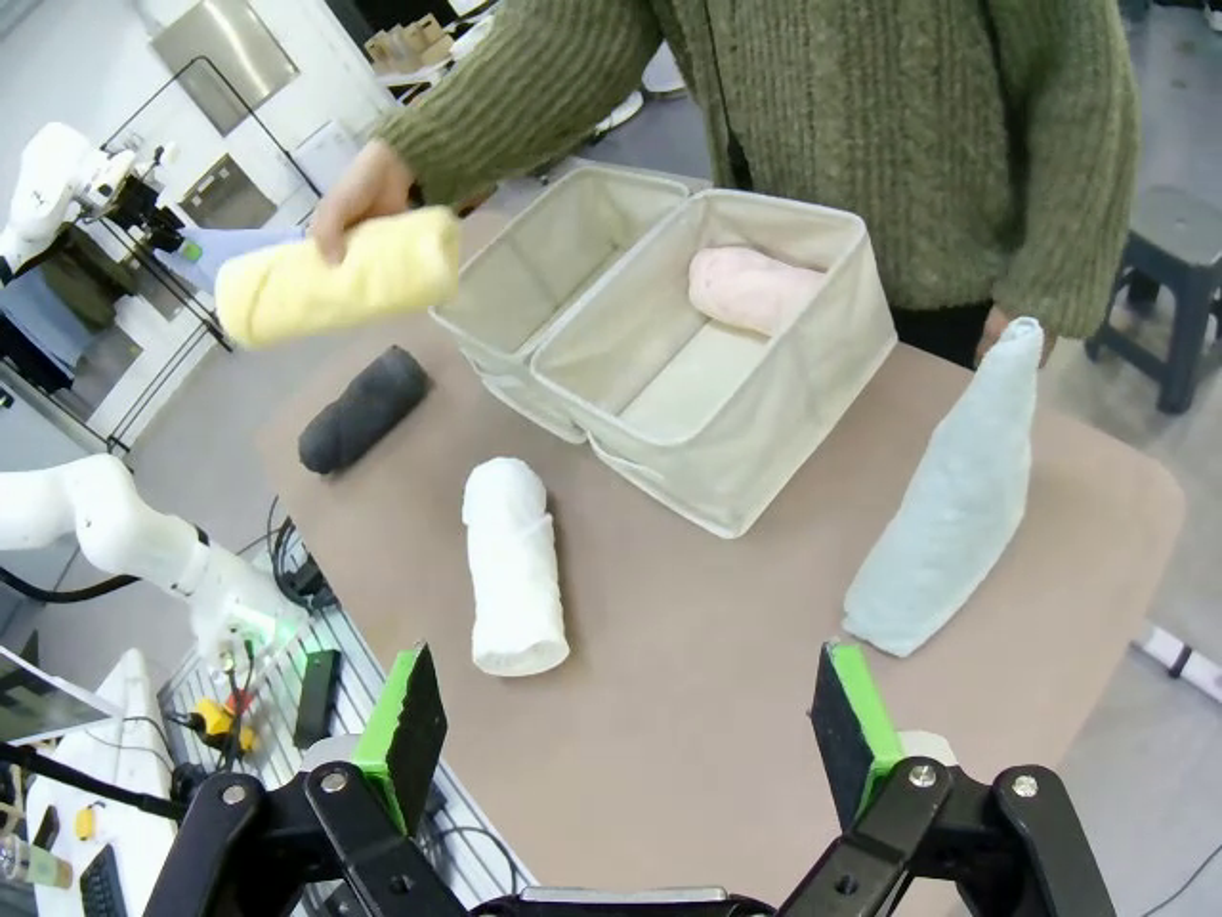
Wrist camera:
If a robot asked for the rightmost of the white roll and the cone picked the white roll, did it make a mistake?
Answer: yes
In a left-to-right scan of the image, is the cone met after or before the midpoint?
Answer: after
